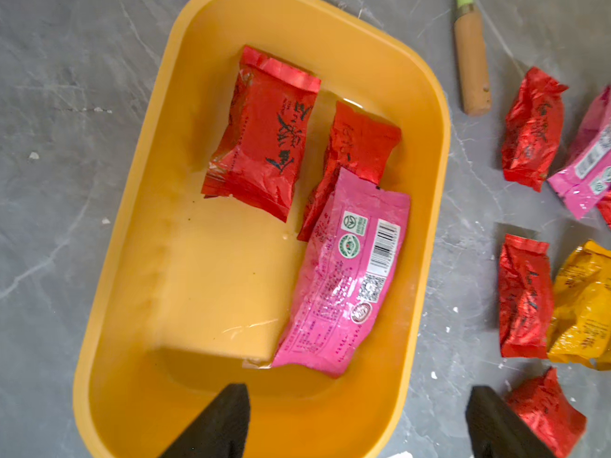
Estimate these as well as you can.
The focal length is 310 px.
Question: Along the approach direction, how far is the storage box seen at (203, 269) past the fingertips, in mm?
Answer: around 113 mm

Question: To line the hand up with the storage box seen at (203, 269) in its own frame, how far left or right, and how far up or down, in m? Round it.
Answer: left 0.10 m and down 0.03 m

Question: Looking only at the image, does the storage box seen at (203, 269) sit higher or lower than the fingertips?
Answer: higher

